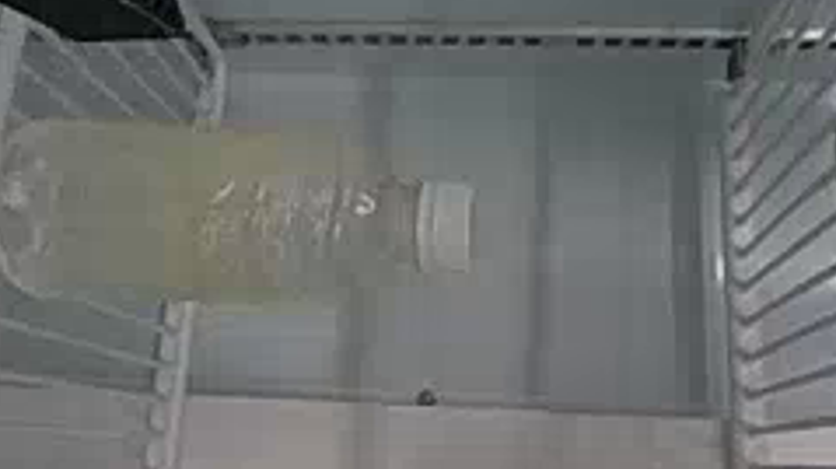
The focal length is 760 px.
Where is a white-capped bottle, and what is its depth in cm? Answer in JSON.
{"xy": [236, 215], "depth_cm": 22.9}
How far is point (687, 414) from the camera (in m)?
0.38
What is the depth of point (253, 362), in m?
0.40
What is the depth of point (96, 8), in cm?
14.9
